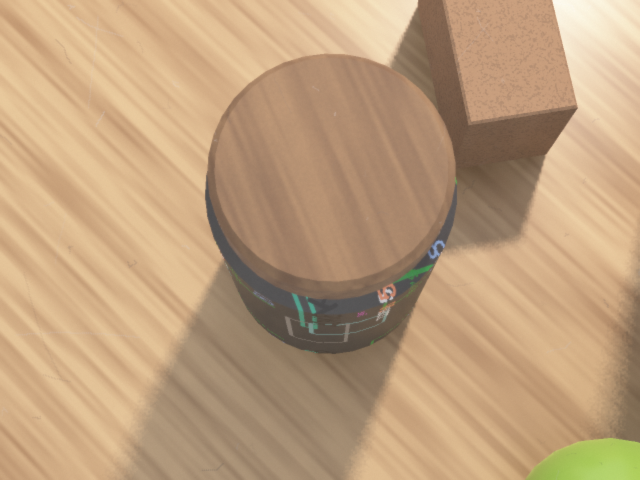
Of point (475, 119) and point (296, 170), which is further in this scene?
point (475, 119)

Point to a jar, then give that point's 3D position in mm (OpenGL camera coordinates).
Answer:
(330,199), at (3, 10, -242)

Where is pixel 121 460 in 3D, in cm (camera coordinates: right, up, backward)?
(-6.5, -7.2, -33.3)

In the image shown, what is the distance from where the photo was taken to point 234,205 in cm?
24.2

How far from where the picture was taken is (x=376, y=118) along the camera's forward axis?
247 millimetres

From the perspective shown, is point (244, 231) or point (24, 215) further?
point (24, 215)

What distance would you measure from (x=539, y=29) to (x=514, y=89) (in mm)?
22

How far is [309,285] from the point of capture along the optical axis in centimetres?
23.9

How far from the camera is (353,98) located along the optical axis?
0.248 m

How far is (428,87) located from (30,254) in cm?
15.1

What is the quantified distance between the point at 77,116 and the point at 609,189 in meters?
0.189

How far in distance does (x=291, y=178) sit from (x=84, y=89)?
148 mm

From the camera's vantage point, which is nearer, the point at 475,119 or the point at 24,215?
the point at 475,119

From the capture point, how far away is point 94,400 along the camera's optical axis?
0.337 meters

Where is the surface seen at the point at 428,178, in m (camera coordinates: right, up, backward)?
(0.026, 0.015, -0.243)

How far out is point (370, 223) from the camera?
0.791ft

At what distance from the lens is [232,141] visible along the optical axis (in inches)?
9.68

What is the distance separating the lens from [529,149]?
34.6 centimetres
